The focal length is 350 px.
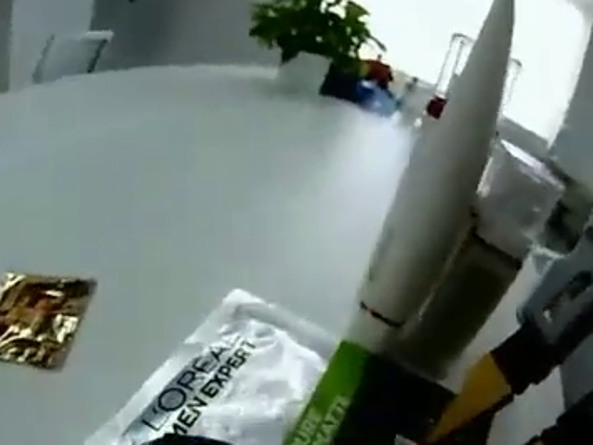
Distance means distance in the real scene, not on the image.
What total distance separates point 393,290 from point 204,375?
3.57 inches

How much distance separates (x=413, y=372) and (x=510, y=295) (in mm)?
174

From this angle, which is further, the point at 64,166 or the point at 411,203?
the point at 64,166

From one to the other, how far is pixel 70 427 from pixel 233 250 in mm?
151

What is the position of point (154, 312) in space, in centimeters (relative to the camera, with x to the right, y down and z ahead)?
(-7.3, 4.4, 16.8)

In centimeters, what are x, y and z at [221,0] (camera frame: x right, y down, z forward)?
(-48.6, -169.7, 224.4)

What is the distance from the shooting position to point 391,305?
0.493 ft

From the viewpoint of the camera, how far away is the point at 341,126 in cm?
68.7

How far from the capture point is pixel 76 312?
0.505 feet

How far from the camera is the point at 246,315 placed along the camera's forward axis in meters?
0.180

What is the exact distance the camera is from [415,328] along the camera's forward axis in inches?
6.38

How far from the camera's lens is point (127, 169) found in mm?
312

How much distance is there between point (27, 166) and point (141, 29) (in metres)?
2.865

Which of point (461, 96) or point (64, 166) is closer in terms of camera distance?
point (461, 96)

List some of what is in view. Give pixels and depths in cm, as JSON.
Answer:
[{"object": "potted plant", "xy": [316, 27], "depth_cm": 88.2}]

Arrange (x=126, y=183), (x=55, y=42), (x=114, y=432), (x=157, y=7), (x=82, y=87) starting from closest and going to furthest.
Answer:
(x=114, y=432)
(x=126, y=183)
(x=82, y=87)
(x=55, y=42)
(x=157, y=7)

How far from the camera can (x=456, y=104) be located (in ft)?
0.359

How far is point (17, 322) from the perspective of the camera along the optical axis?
13.6 centimetres
